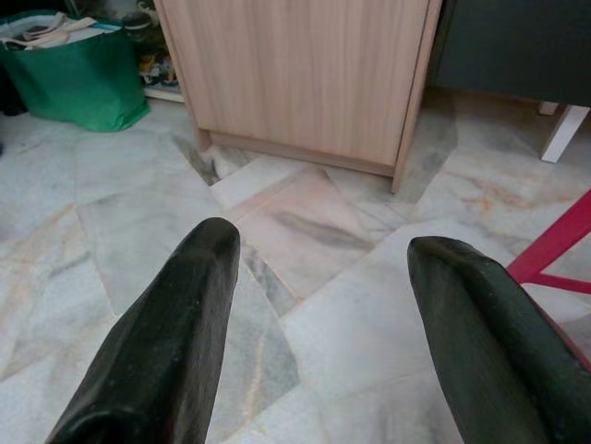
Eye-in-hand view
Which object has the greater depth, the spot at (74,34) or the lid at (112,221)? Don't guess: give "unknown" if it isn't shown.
unknown
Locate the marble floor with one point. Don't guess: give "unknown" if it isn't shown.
(305,223)
